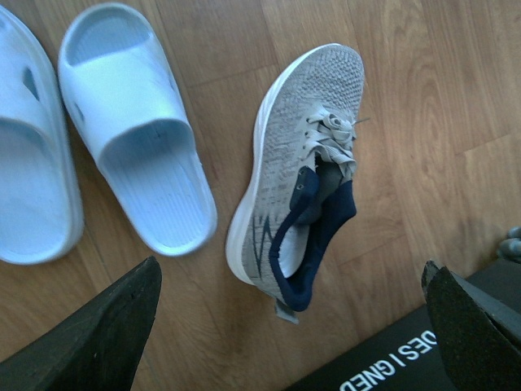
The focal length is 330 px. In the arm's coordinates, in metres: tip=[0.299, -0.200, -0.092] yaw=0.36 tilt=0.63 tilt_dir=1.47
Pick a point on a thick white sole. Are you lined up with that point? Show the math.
Thick white sole: pixel (238, 231)
Going straight down, the gripper lands at: (193, 225)
Gap right in the picture ≈ 0.043 m
Gap up in the picture ≈ -0.005 m
Picture right, in the arm's axes = (cos(yaw), sin(yaw)) = (cos(0.36), sin(0.36)) = (0.936, 0.352)
Picture up, in the arm's axes = (-sin(yaw), cos(yaw)) = (-0.352, 0.936)
Move = gap right × picture right + gap up × picture up = 0.043 × (0.936, 0.352) + (-0.005) × (-0.352, 0.936) = (0.042, 0.010) m
New position = tip + move = (0.299, -0.200) + (0.042, 0.010) = (0.341, -0.190) m
Distance to move = √(0.042² + 0.010²) = 0.043 m
Lined up (within 0.02 m)? 0.043 ≥ 0.02, so no
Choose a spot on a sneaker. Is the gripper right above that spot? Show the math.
Sneaker: pixel (297, 201)
Going straight down, the gripper lands at: (193, 225)
Gap right in the picture ≈ 0.070 m
Gap up in the picture ≈ 0.025 m
Picture right, in the arm's axes = (cos(yaw), sin(yaw)) = (cos(0.36), sin(0.36)) = (0.936, 0.352)
Picture up, in the arm's axes = (-sin(yaw), cos(yaw)) = (-0.352, 0.936)
Move = gap right × picture right + gap up × picture up = 0.070 × (0.936, 0.352) + 0.025 × (-0.352, 0.936) = (0.057, 0.048) m
New position = tip + move = (0.299, -0.200) + (0.057, 0.048) = (0.356, -0.152) m
Distance to move = √(0.057² + 0.048²) = 0.075 m
Lined up (within 0.02 m)? 0.075 ≥ 0.02, so no
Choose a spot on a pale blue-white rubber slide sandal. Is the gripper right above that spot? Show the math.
Pale blue-white rubber slide sandal: pixel (120, 91)
Going straight down, the gripper lands at: (193, 225)
Gap right in the picture ≈ -0.068 m
Gap up in the picture ≈ 0.111 m
Picture right, in the arm's axes = (cos(yaw), sin(yaw)) = (cos(0.36), sin(0.36)) = (0.936, 0.352)
Picture up, in the arm's axes = (-sin(yaw), cos(yaw)) = (-0.352, 0.936)
Move = gap right × picture right + gap up × picture up = -0.068 × (0.936, 0.352) + 0.111 × (-0.352, 0.936) = (-0.103, 0.080) m
New position = tip + move = (0.299, -0.200) + (-0.103, 0.080) = (0.196, -0.120) m
Distance to move = √((-0.103)² + 0.080²) = 0.130 m
Lined up (within 0.02 m)? 0.130 ≥ 0.02, so no
